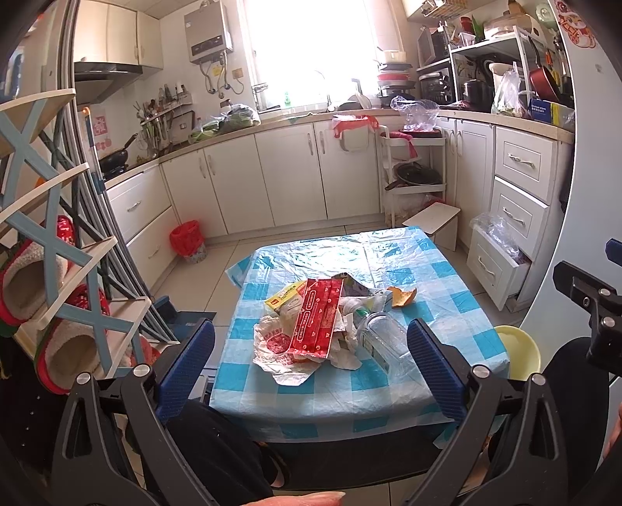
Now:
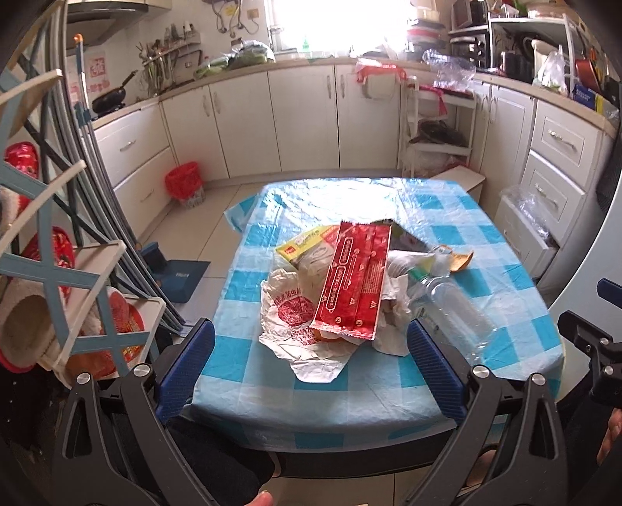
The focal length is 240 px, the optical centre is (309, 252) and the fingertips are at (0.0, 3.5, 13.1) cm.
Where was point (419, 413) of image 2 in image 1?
[366, 408]
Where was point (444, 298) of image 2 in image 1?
[379, 328]
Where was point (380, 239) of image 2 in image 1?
[335, 290]
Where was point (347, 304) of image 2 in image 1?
[310, 335]
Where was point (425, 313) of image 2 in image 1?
[365, 339]
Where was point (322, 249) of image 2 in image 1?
[296, 299]
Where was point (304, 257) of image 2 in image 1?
[284, 306]
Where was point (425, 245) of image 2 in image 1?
[369, 290]
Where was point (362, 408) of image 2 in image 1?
[323, 404]
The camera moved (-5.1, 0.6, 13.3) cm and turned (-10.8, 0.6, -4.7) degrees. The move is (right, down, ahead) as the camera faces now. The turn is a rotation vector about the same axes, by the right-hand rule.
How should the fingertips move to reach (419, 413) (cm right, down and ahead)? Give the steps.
Match in image 1: (366, 408)
Lens distortion: too large to triangulate
Estimated depth ~ 18.2 cm
Right of the camera ~ 11.1 cm
Down from the camera ~ 16.2 cm
Offset = (right, down, depth) - fingertips = (11.1, 16.2, 18.2) - (0.0, 3.5, 13.1) = (11.1, 12.7, 5.1) cm
Would closing now pinch that exact spot? no
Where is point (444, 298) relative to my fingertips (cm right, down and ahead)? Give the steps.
Match in image 1: (379, 328)
Lens distortion: too large to triangulate
Estimated depth ~ 22.5 cm
Right of the camera ~ 14.6 cm
Down from the camera ~ 4.9 cm
Offset = (right, down, depth) - fingertips = (14.6, 4.9, 22.5) - (0.0, 3.5, 13.1) = (14.6, 1.4, 9.4) cm
Would closing now pinch that exact spot? no
